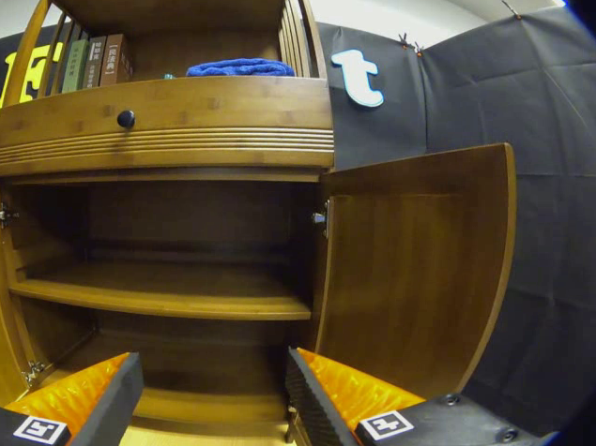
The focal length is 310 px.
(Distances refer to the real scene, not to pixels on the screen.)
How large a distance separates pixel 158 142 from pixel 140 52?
0.609 metres

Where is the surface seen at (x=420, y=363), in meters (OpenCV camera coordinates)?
(0.103, 0.117, 0.196)

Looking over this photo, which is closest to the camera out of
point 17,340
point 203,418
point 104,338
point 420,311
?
point 420,311

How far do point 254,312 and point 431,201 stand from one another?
0.311 metres

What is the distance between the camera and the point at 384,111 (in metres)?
1.105

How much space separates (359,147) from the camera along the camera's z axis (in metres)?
1.072

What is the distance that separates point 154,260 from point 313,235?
0.468 metres

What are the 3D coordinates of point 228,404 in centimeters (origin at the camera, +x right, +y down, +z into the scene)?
(-11.0, 41.7, 49.7)

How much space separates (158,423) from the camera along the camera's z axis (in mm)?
430

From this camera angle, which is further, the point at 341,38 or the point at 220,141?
the point at 341,38

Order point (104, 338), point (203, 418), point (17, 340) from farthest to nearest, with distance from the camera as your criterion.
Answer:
1. point (104, 338)
2. point (203, 418)
3. point (17, 340)

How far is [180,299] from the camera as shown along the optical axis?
16.98 inches

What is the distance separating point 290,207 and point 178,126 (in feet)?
1.519

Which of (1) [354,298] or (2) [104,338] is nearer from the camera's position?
(1) [354,298]

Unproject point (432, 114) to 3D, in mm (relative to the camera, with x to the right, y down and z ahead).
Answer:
(620, -512, 1155)

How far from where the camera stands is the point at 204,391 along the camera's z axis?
528 millimetres

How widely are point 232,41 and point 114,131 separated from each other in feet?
2.061

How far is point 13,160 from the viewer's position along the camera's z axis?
0.287 metres

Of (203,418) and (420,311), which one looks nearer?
(420,311)

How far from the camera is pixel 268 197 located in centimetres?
77.3

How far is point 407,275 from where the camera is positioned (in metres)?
0.233

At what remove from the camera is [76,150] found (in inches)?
12.34

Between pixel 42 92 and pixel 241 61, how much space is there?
1.429 feet
